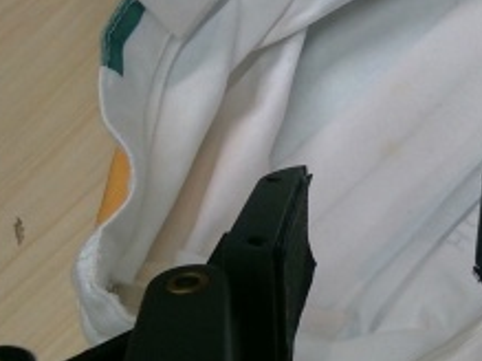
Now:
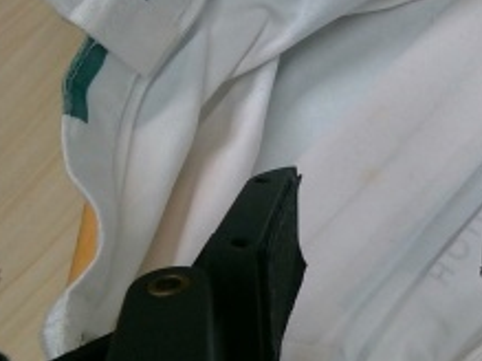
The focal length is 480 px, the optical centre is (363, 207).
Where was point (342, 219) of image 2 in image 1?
[361, 189]
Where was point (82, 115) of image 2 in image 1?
[118, 68]
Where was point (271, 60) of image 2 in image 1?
[299, 32]
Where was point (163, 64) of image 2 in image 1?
[196, 28]
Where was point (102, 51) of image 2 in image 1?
[140, 8]
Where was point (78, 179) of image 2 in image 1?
[113, 126]
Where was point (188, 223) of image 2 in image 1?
[212, 184]
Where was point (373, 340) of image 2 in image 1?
[388, 303]
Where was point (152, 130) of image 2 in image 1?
[183, 91]
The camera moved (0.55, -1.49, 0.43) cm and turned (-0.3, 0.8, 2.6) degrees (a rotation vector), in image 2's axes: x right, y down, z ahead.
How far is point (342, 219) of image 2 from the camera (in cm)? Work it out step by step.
In image 1: (361, 189)
Lens distortion: small
Without the rotation = (361, 189) rotated by (0.3, -0.8, -2.6) degrees = (353, 187)
Parallax in y = 187 − 219 = -32 px
Pixels from centre = 187 − 207 = -20 px
Depth = (focal length × move down − pixels from centre × move ahead) ÷ parallax = (480 × (-1.49) − (-20) × 0.43) ÷ (-32) = (-715.2 − (-8.6)) ÷ (-32) = -706.6 ÷ (-32) = 22.1 cm
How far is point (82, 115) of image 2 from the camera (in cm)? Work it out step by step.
In image 1: (118, 68)
Lens distortion: small
Without the rotation = (118, 68) rotated by (0.3, -0.8, -2.6) degrees = (103, 76)
Parallax in y = 76 − 115 = -39 px
Pixels from centre = 76 − 207 = -131 px
Depth = (focal length × move down − pixels from centre × move ahead) ÷ parallax = (480 × (-1.49) − (-131) × 0.43) ÷ (-39) = (-715.2 − (-56.33)) ÷ (-39) = -658.87 ÷ (-39) = 16.9 cm
